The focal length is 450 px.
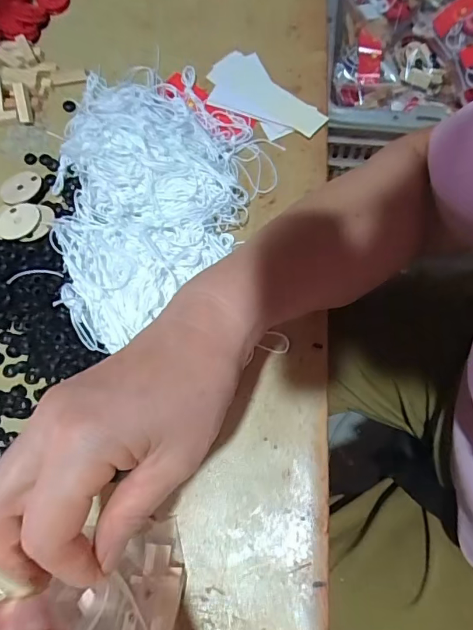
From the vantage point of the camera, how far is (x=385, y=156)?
328 mm

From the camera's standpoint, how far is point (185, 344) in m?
0.204

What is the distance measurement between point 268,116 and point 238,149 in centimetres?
4.0

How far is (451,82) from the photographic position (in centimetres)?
56.9

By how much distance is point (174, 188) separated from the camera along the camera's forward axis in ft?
1.140

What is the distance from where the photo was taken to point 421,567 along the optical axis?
39.6 cm

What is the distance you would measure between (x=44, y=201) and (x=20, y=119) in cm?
7.9

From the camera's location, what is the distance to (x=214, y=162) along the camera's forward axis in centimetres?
36.3

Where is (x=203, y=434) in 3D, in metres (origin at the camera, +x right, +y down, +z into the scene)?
(-0.014, 0.053, 0.201)

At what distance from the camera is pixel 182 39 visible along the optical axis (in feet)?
1.399

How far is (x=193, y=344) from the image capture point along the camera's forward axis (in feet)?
0.669

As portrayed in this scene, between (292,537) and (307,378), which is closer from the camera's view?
(292,537)

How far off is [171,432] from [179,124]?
0.256 m

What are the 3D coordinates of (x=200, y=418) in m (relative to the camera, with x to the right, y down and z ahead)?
(-0.015, 0.045, 0.198)

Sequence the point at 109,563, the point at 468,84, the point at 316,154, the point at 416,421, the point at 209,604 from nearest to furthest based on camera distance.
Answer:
1. the point at 109,563
2. the point at 209,604
3. the point at 316,154
4. the point at 416,421
5. the point at 468,84

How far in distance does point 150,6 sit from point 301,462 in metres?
0.401

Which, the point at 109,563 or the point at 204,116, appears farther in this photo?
the point at 204,116

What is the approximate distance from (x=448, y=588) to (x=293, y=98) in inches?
17.71

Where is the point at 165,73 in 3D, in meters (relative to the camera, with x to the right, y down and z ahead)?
(-0.065, -0.224, 0.434)

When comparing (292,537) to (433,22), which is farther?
(433,22)

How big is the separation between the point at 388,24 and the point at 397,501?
0.553 meters

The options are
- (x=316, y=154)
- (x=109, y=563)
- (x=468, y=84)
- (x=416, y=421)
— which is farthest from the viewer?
(x=468, y=84)

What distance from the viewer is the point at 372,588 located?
0.385m
